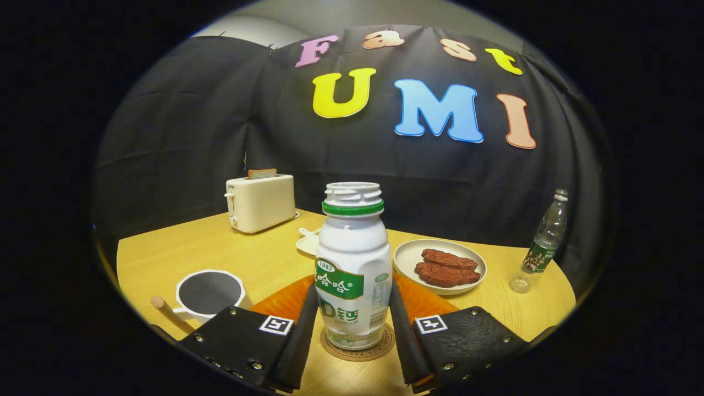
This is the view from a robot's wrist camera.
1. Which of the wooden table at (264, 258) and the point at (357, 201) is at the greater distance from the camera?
wooden table at (264, 258)
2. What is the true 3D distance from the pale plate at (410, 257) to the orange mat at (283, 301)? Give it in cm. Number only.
30.0
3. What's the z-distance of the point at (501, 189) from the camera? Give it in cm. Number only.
50.1
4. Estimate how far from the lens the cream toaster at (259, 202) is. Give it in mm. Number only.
491
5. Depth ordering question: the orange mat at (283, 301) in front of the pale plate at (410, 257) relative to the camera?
Yes
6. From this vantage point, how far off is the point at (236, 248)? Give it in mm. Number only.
362
